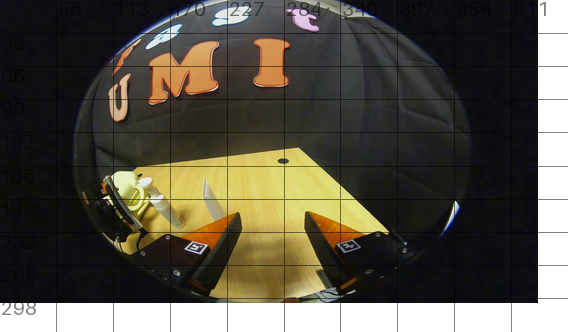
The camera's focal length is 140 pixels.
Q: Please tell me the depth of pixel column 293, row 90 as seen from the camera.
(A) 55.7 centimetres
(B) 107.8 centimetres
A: A
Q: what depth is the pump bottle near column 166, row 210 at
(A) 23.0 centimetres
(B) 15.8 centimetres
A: A
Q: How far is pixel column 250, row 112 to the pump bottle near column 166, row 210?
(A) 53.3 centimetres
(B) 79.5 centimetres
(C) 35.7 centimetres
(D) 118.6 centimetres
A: A
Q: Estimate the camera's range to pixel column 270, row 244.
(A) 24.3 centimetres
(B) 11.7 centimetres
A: A
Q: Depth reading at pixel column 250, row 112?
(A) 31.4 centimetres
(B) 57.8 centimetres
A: B
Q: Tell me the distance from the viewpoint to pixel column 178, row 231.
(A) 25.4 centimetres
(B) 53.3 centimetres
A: A
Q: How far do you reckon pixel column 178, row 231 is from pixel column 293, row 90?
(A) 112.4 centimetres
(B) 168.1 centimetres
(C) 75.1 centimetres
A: C
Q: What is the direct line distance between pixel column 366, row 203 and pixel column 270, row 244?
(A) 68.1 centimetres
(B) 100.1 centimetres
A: A
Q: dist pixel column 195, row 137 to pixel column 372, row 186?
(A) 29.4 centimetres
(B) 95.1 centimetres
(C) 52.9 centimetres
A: B
